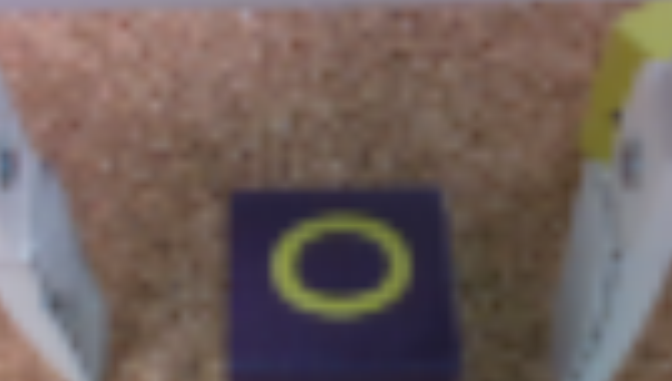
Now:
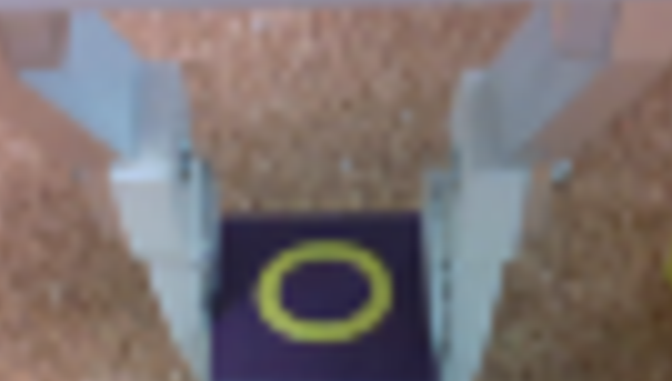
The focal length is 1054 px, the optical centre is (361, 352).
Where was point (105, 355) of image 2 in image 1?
out of view
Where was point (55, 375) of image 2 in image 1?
out of view
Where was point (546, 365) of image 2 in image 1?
hidden
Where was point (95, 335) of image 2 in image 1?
out of view
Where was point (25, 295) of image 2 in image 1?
out of view
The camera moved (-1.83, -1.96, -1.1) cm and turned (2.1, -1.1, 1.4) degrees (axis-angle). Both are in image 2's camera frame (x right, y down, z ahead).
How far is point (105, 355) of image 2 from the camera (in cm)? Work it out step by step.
Match in image 1: out of view, so can't triangulate
Depth by eye ~ 22.5 cm
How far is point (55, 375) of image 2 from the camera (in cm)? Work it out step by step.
Match in image 1: out of view, so can't triangulate
Depth by eye ~ 22.2 cm
